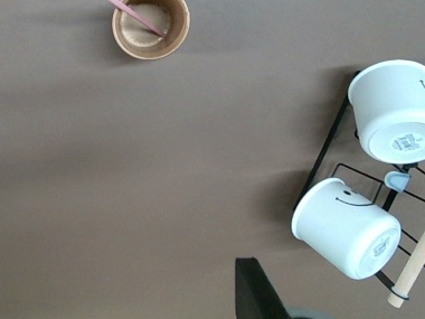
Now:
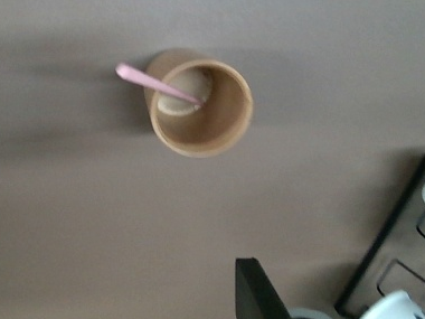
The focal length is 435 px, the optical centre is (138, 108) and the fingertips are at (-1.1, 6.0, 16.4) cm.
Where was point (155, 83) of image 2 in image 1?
[113, 0]
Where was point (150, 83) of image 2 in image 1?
out of view
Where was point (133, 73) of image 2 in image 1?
out of view
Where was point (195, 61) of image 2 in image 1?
out of view
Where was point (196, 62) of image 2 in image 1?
out of view
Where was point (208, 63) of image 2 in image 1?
out of view
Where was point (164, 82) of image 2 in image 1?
[123, 2]
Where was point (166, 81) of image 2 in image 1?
[124, 1]
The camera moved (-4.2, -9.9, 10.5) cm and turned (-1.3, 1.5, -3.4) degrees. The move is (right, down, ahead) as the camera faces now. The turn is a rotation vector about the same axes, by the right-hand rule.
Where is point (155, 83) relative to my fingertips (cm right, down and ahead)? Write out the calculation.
Same point in image 1: (113, 0)
Lens distortion: small
Without the rotation = (113, 0) rotated by (1.3, -1.5, 3.4) degrees = (108, -12)
Shift in y = -12 - 83 = -95 px
Pixels from centre = -12 - 108 = -120 px
Depth = (focal length * move down - pixels from centre * move ahead) / shift = (435 * (-9.9) - (-120) * 10.5) / (-95) = (-4306.5 - (-1260)) / (-95) = -3046.5 / (-95) = 32.1 cm
Right of the camera = (x - centre x) * depth / focal length = (155 - 138) * 32.1 / 435 = 1.3 cm
Down from the camera = (y - centre y) * depth / focal length = (83 - 108) * 32.1 / 435 = -1.8 cm
Offset = (right, down, depth) - fingertips = (1.3, -1.8, 32.1) - (-1.1, 6.0, 16.4) = (2.4, -7.8, 15.7) cm
Would closing now pinch that exact spot? no
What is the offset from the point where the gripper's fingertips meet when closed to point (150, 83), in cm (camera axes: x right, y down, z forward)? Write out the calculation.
Same point in image 1: out of view, so can't triangulate
Depth ≈ 31.9 cm
Right of the camera = (x - centre x) * depth / focal length = (150 - 138) * 31.9 / 435 = 0.9 cm
Down from the camera = (y - centre y) * depth / focal length = (83 - 108) * 31.9 / 435 = -1.8 cm
Offset = (right, down, depth) - fingertips = (0.9, -1.8, 31.9) - (-1.1, 6.0, 16.4) = (2.0, -7.8, 15.5) cm
Would closing now pinch that exact spot? no
